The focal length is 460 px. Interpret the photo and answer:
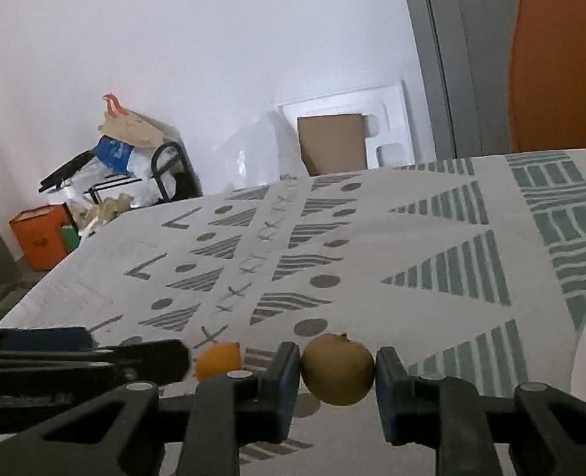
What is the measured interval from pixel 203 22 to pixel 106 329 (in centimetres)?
155.7

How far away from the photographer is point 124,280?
385 millimetres

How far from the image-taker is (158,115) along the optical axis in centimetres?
186.0

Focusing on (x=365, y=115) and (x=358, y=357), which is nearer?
(x=358, y=357)

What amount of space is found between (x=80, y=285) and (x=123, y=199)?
58.67 inches

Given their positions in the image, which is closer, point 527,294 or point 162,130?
point 527,294

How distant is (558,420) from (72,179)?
2.095 meters

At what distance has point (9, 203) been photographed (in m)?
2.374

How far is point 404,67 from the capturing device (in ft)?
4.864

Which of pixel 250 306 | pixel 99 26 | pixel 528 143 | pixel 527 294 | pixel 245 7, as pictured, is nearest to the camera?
pixel 527 294

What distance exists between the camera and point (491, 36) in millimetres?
1320

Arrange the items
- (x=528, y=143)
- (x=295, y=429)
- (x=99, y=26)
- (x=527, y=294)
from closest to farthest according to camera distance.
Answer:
(x=295, y=429), (x=527, y=294), (x=528, y=143), (x=99, y=26)

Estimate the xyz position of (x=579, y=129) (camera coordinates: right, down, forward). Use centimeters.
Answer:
(35.9, -14.0, 49.8)

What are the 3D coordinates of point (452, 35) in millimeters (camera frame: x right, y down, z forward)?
(509, -669, 1359)

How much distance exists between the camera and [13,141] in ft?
7.196

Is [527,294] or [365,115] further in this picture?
[365,115]

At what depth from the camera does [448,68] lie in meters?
1.424

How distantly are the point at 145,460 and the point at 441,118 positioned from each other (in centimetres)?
161.1

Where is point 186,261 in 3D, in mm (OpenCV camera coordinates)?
(-88, 19, 379)

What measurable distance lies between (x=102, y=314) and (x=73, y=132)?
2009 millimetres

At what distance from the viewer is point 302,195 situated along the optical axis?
0.424 meters

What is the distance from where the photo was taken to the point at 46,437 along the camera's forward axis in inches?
2.64

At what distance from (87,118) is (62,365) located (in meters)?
2.127
